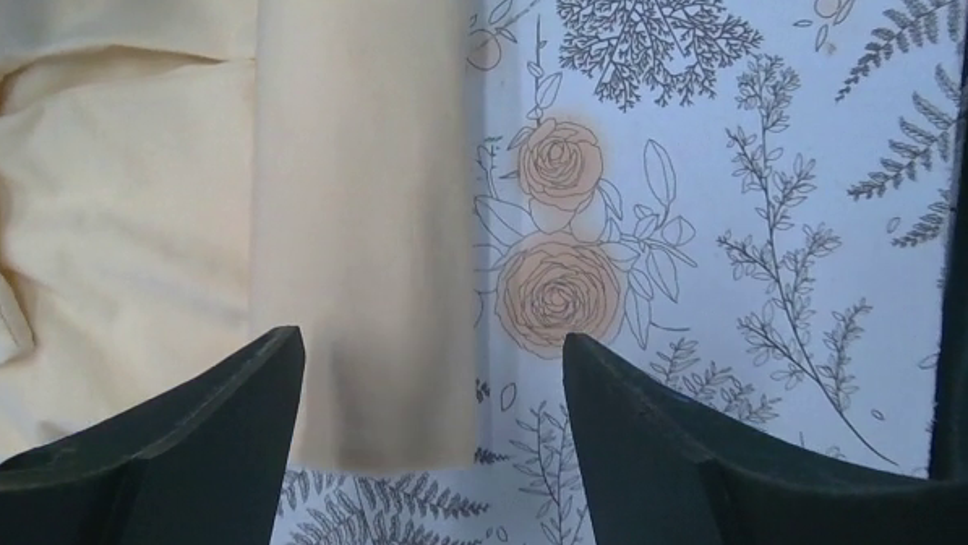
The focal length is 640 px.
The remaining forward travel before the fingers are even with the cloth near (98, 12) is 11 cm.
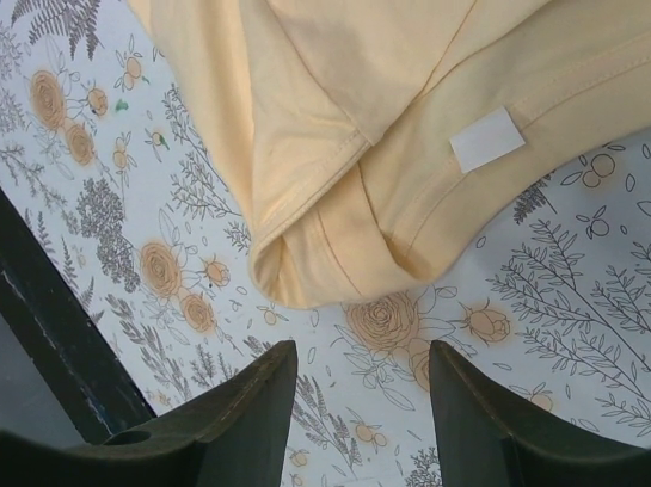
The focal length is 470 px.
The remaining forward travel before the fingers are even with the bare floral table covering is 4 cm.
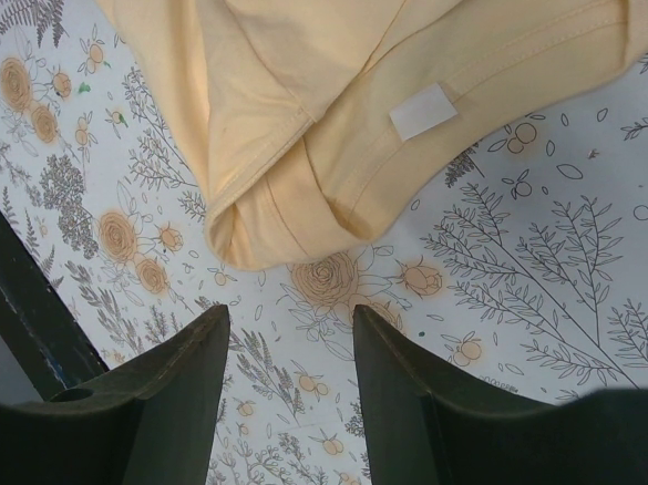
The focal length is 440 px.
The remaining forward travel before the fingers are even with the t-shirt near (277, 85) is 11 cm.
